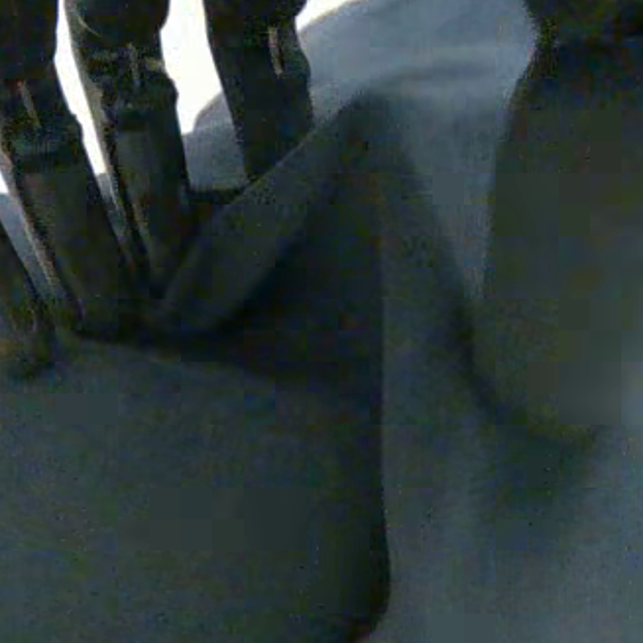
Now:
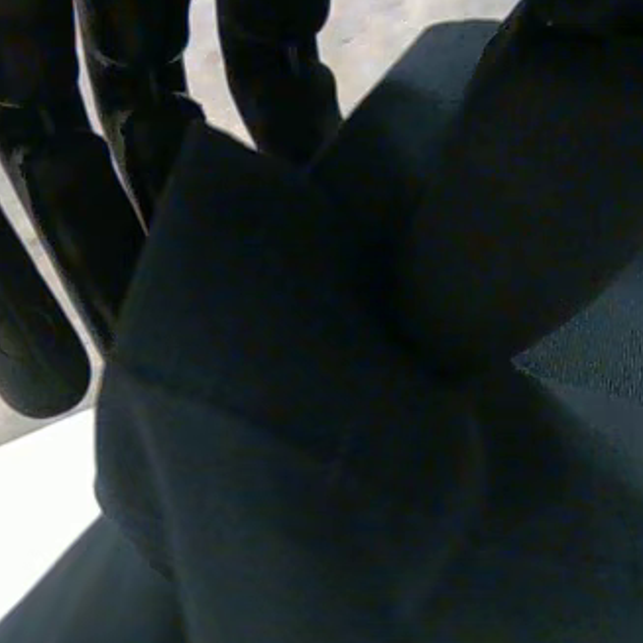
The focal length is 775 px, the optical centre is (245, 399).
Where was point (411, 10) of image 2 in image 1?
out of view
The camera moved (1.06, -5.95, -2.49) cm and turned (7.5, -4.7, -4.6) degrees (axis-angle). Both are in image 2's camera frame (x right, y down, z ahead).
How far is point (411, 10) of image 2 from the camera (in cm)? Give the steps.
Same point in image 1: out of view, so can't triangulate
Estimated depth ≈ 78.7 cm
